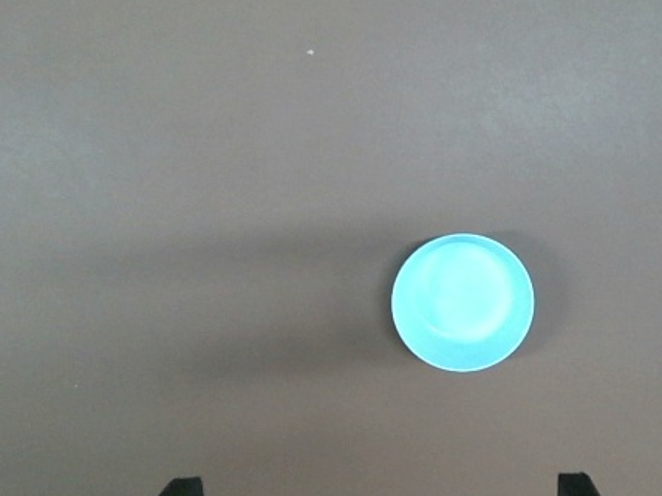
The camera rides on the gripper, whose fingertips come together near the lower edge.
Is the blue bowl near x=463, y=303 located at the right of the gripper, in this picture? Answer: Yes.
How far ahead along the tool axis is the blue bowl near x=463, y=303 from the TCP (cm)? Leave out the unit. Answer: 38.6
